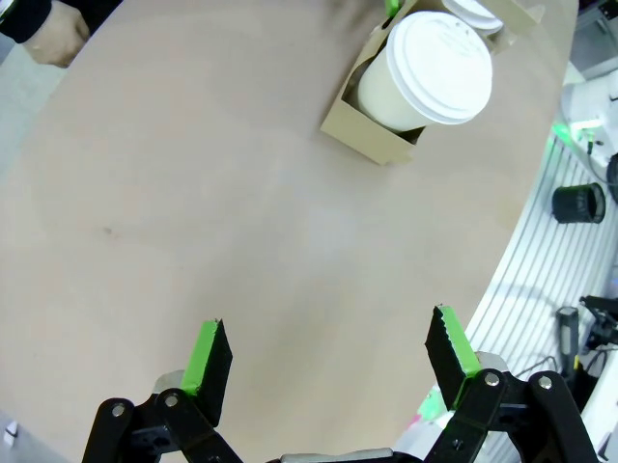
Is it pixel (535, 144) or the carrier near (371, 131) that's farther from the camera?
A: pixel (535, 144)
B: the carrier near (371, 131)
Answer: A
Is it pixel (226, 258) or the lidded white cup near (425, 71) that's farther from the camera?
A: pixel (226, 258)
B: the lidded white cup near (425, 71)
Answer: A
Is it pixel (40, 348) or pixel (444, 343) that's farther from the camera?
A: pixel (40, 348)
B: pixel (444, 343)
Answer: A
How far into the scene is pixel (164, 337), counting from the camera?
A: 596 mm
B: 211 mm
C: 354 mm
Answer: C
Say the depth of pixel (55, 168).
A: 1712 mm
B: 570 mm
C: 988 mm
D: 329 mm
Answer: D
